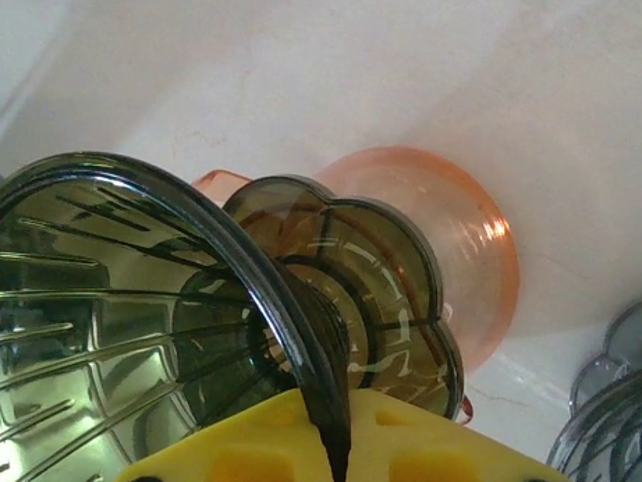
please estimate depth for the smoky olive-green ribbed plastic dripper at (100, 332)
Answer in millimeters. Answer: 140 millimeters
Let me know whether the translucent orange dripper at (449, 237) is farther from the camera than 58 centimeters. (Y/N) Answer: N
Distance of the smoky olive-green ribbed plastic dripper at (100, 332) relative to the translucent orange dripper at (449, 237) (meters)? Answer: 0.14 meters
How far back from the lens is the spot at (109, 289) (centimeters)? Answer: 14 centimeters
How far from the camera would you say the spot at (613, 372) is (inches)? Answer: 8 inches
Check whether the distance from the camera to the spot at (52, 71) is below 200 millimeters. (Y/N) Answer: N
